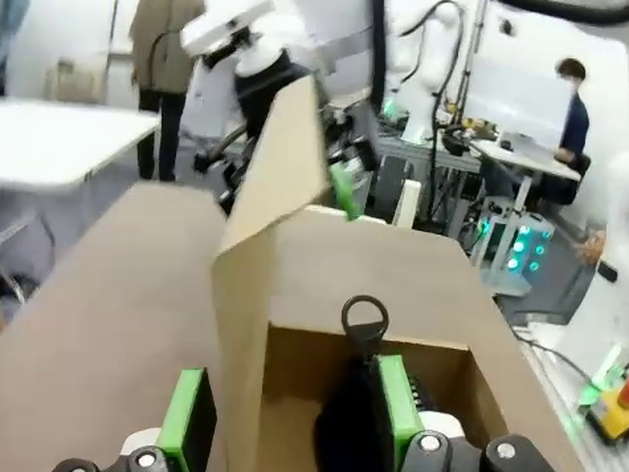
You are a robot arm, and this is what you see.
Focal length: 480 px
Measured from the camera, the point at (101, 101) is three hundred thirty-four centimetres away.
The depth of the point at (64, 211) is two hundred thirty-six centimetres.
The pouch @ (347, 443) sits thirty-four centimetres from the camera.
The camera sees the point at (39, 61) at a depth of three hundred fifty-nine centimetres.
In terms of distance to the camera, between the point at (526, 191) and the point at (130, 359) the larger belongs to the point at (526, 191).
